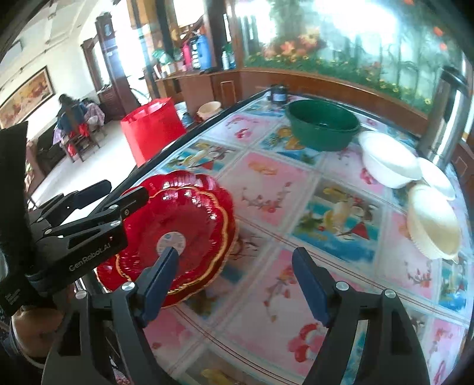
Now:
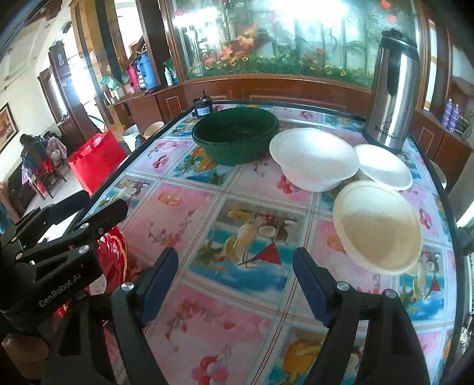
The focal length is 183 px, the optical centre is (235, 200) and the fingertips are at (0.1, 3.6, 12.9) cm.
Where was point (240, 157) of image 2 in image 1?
[330, 144]
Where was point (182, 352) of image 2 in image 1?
[281, 321]
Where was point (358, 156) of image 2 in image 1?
[419, 166]
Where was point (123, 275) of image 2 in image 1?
[222, 234]
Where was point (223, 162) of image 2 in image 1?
[311, 146]
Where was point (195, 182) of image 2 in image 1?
[287, 158]
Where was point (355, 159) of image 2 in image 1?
[418, 168]
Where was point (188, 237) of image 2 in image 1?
[288, 206]
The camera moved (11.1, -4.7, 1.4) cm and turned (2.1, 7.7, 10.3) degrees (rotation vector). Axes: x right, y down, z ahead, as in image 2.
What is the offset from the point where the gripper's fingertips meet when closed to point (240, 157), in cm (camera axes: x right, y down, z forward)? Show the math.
In image 1: (330, 144)
Lens distortion: too large to triangulate
Depth: about 32.0 cm
Right of the camera: about 0.9 cm
Down from the camera: about -7.7 cm
Offset = (right, down, depth) - fingertips = (0.9, -7.7, 32.0) - (0.1, 3.6, 12.9) = (0.8, -11.3, 19.1) cm
If I closed now, would that point be between the fingertips? no
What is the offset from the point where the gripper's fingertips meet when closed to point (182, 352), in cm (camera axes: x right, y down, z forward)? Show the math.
In image 1: (281, 321)
Lens distortion: too large to triangulate
Depth: about 14.7 cm
Right of the camera: about -6.0 cm
Down from the camera: about 17.3 cm
Offset = (right, down, depth) - fingertips = (-6.0, 17.3, 14.7) - (0.1, 3.6, 12.9) = (-6.1, 13.7, 1.8) cm
If I closed now, would that point be between the fingertips? no
